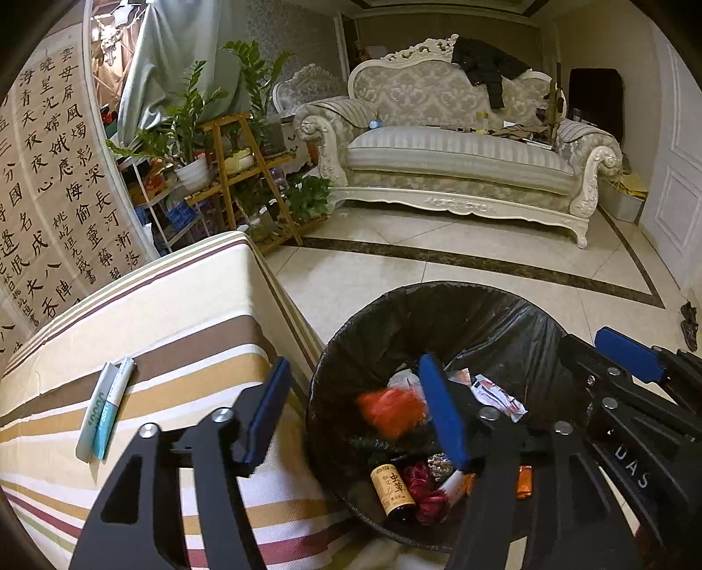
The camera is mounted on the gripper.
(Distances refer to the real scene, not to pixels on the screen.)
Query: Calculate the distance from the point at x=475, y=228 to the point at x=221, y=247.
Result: around 1.39 meters
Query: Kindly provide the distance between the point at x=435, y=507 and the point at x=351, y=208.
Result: around 1.67 meters
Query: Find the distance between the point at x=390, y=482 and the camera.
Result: around 0.17 meters
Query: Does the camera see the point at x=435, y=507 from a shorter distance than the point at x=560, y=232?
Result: yep
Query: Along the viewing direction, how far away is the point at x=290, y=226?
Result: around 1.35 meters
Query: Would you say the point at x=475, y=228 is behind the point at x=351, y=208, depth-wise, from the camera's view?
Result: nope
